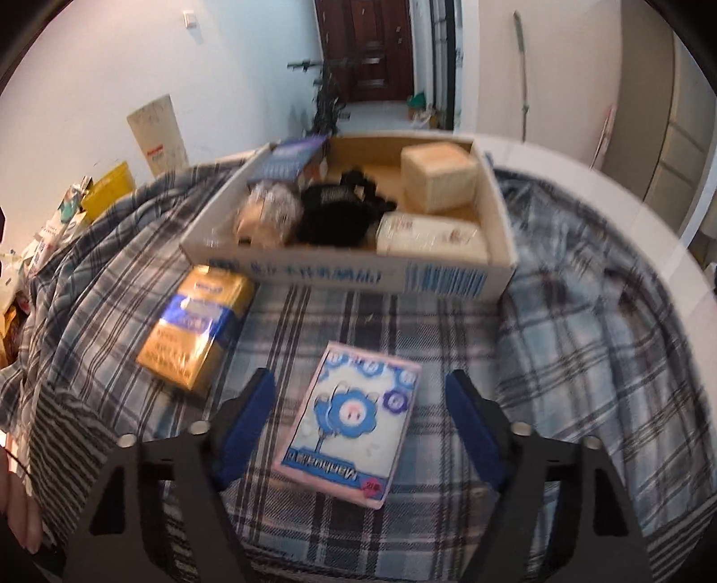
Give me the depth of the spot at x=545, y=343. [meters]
0.138 m
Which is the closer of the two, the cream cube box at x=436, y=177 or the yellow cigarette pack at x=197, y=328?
the yellow cigarette pack
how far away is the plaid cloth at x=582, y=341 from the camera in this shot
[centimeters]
13.3 cm
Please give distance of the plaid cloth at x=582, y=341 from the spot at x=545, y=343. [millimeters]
32 mm
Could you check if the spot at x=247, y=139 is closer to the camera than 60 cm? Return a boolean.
false
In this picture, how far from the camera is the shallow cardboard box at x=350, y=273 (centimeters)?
17.1 cm
